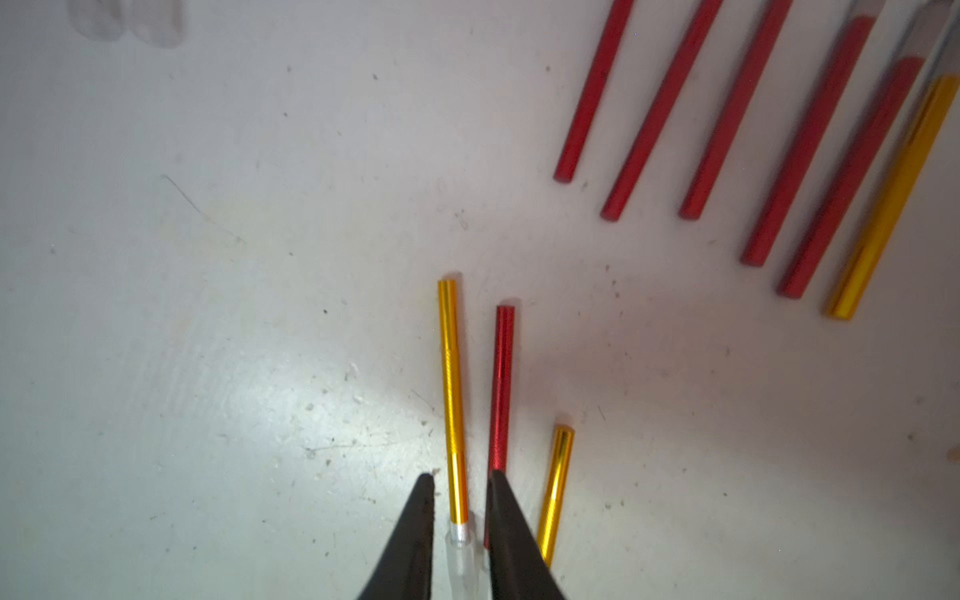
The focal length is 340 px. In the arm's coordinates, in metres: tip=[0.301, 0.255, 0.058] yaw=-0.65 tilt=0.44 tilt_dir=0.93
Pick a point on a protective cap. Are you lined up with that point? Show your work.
Protective cap: at (461, 563)
Spot straight below the gripper: (466, 426)
Gap right in the picture ≈ -0.002 m
Gap up in the picture ≈ -0.059 m
Picture right, in the arm's axes = (cos(yaw), sin(yaw)) = (cos(-0.65), sin(-0.65)) = (0.796, -0.605)
Picture up, in the arm's axes = (-sin(yaw), cos(yaw)) = (0.605, 0.796)
Move = gap right · picture right + gap up · picture up = -0.002 · (0.796, -0.605) + (-0.059) · (0.605, 0.796) = (-0.037, -0.046) m
Goal = tip + move = (0.301, 0.255) + (-0.037, -0.046) = (0.264, 0.209) m
Length of the move = √((-0.037)² + (-0.046)²) = 0.059 m
Lined up (within 0.02 m)? 0.059 ≥ 0.02, so no
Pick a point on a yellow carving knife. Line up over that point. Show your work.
Yellow carving knife: at (451, 388)
Spot straight below the gripper: (466, 426)
Gap right in the picture ≈ -0.006 m
Gap up in the picture ≈ 0.015 m
Picture right, in the arm's axes = (cos(yaw), sin(yaw)) = (cos(-0.65), sin(-0.65)) = (0.796, -0.605)
Picture up, in the arm's axes = (-sin(yaw), cos(yaw)) = (0.605, 0.796)
Move = gap right · picture right + gap up · picture up = -0.006 · (0.796, -0.605) + 0.015 · (0.605, 0.796) = (0.004, 0.016) m
Goal = tip + move = (0.301, 0.255) + (0.004, 0.016) = (0.305, 0.271) m
Length of the move = √(0.004² + 0.016²) = 0.016 m
Lined up already (within 0.02 m)? 0.016 < 0.02, so yes
